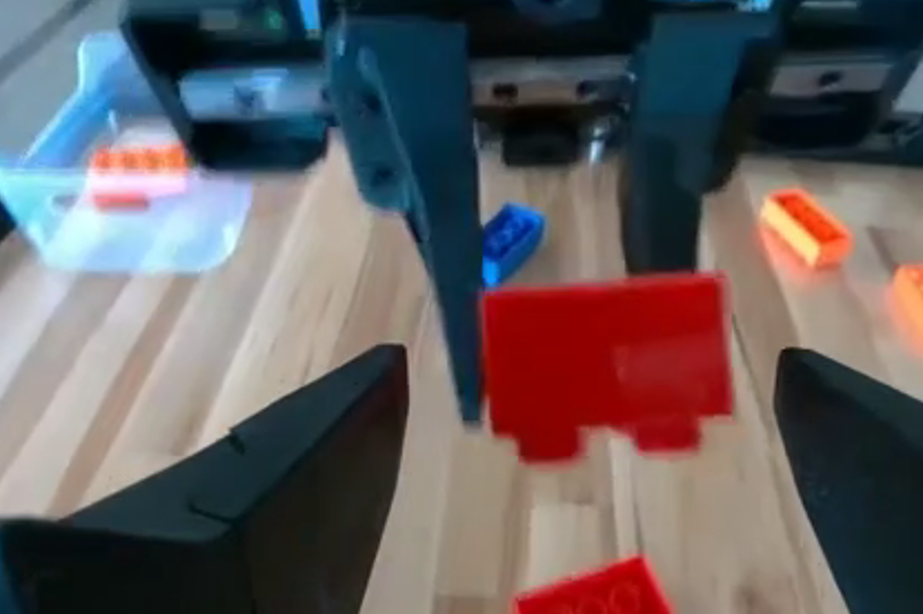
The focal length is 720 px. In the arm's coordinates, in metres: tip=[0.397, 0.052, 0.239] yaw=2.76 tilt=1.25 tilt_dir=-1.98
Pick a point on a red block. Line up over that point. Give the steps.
Red block: at (603, 352)
Spot straight below the gripper: (607, 383)
Error right in the picture ≈ -0.001 m
Error up in the picture ≈ -0.007 m (as if seen from straight overhead; perspective puts the point's pixel above the landing spot)
Picture right, in the arm's axes = (cos(yaw), sin(yaw)) = (cos(2.76), sin(2.76)) = (-0.928, 0.372)
Picture up, in the arm's axes = (-sin(yaw), cos(yaw)) = (-0.372, -0.928)
Move = error right × picture right + error up × picture up = -0.001 × (-0.928, 0.372) + (-0.007) × (-0.372, -0.928) = (0.004, 0.006) m
Goal = tip + move = (0.397, 0.052) + (0.004, 0.006) = (0.401, 0.058) m
Distance to move = √(0.004² + 0.006²) = 0.007 m
Lined up before the move (within 0.02 m)? 0.007 < 0.02, so yes
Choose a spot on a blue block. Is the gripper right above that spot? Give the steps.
Blue block: at (514, 230)
Spot straight below the gripper: (607, 383)
Error right in the picture ≈ -0.016 m
Error up in the picture ≈ 0.334 m
Picture right, in the arm's axes = (cos(yaw), sin(yaw)) = (cos(2.76), sin(2.76)) = (-0.928, 0.372)
Picture up, in the arm's axes = (-sin(yaw), cos(yaw)) = (-0.372, -0.928)
Move = error right × picture right + error up × picture up = -0.016 × (-0.928, 0.372) + 0.334 × (-0.372, -0.928) = (-0.109, -0.316) m
Goal = tip + move = (0.397, 0.052) + (-0.109, -0.316) = (0.288, -0.264) m
Distance to move = √((-0.109)² + (-0.316)²) = 0.334 m
Lined up (within 0.02 m)? 0.334 ≥ 0.02, so no
